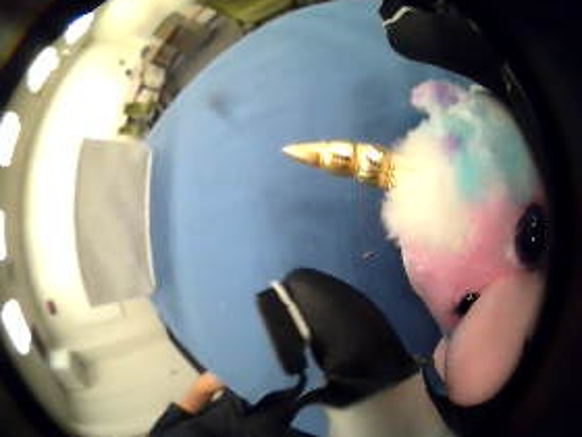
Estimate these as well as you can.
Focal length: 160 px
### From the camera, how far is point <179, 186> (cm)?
I'd say 16.7 centimeters.

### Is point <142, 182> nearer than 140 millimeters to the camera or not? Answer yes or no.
No.

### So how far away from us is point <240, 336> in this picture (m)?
0.137 meters from the camera.

